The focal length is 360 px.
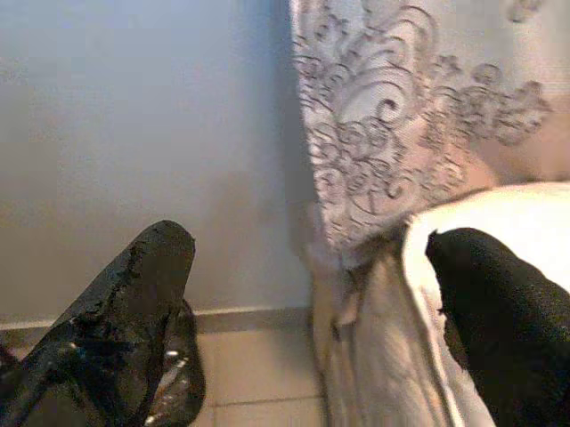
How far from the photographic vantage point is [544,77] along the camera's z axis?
33.8 centimetres

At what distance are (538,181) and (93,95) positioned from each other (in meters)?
0.56

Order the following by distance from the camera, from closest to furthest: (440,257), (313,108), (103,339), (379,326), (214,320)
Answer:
(103,339) → (440,257) → (313,108) → (379,326) → (214,320)

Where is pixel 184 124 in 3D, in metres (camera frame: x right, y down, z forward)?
(-0.141, -0.124, 0.511)

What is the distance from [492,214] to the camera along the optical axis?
39.4cm

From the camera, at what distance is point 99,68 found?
45.2 cm

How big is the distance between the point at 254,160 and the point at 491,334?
50.1cm

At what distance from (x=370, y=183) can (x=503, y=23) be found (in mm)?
173

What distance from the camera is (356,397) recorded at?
0.50 metres

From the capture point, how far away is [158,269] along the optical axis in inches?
3.21

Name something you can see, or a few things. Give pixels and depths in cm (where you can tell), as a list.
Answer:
- pale wall [142,133]: 51.6 cm
- bed [419,267]
- lace-patterned cloth [401,116]

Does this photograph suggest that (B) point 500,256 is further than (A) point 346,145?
No

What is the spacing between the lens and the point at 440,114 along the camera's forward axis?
346 mm

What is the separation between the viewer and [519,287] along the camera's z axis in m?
0.07

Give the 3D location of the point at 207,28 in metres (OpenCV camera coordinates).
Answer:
(-0.091, -0.219, 0.427)

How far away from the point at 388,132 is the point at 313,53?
0.315ft

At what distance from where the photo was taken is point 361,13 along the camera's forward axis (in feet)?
0.93
